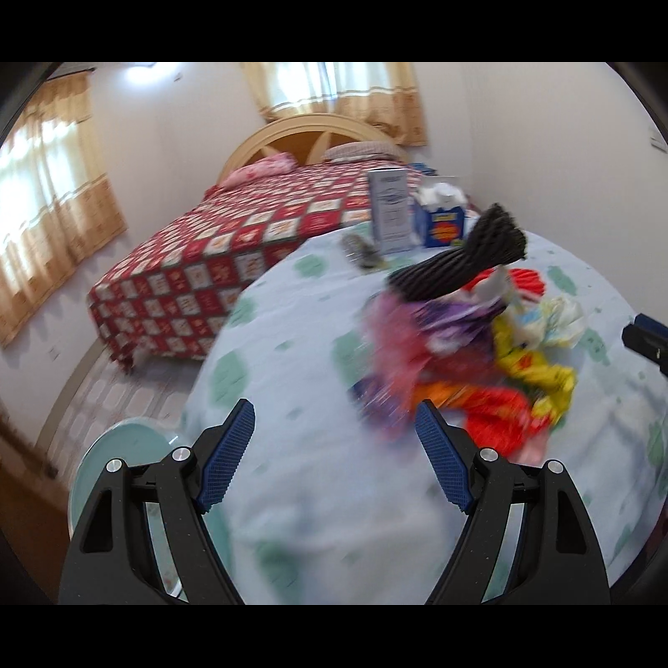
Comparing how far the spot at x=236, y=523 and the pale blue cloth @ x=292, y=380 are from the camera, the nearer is the spot at x=236, y=523.
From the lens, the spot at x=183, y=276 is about 27.4 inches away.
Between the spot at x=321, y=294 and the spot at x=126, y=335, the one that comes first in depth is the spot at x=321, y=294.
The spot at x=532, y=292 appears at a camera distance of 9.0 inches.
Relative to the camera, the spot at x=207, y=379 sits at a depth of 9.3 inches.
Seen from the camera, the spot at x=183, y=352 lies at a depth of 38.3 inches.
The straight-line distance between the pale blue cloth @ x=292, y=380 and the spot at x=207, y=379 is 3.7 inches.
